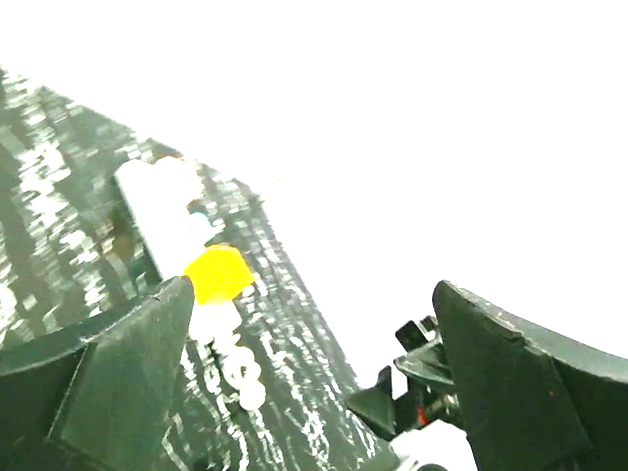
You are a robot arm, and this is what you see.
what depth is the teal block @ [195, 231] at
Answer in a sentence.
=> From where the picture was taken, the teal block @ [195, 231] is about 0.612 m away.
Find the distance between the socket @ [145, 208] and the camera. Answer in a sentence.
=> Relative to the camera, the socket @ [145, 208] sits at a depth of 0.615 m.
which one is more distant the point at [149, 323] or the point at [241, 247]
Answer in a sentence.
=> When the point at [149, 323] and the point at [241, 247] are compared by camera distance, the farther is the point at [241, 247].
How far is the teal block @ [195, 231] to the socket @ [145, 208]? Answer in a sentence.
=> The distance of the teal block @ [195, 231] from the socket @ [145, 208] is about 0.081 m.
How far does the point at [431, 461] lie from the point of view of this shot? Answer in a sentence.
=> The point at [431, 461] appears at a camera distance of 0.862 m.
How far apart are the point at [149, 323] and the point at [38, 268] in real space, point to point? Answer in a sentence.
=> As the crow flies, the point at [149, 323] to the point at [38, 268] is 0.412 m.
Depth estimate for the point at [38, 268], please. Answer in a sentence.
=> The distance from the camera to the point at [38, 268] is 0.440 m.
